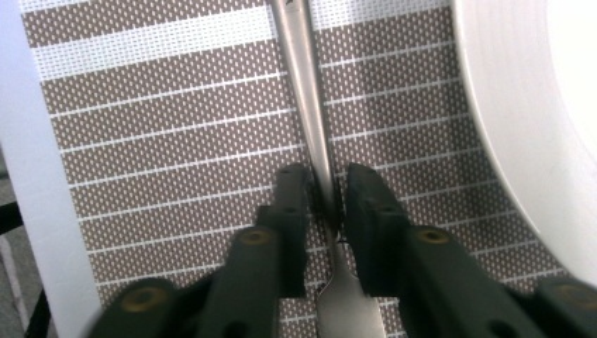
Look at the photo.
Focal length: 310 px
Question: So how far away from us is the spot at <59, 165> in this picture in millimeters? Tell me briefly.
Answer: It's roughly 110mm from the lens.

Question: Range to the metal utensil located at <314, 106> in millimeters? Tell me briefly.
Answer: Close to 103mm.

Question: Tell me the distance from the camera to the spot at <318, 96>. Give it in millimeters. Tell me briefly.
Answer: 104mm from the camera.

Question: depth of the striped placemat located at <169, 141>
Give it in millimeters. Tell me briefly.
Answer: 110mm from the camera.

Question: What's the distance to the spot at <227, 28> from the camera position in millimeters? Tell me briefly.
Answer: It's about 105mm away.

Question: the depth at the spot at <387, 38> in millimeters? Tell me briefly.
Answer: Roughly 106mm.

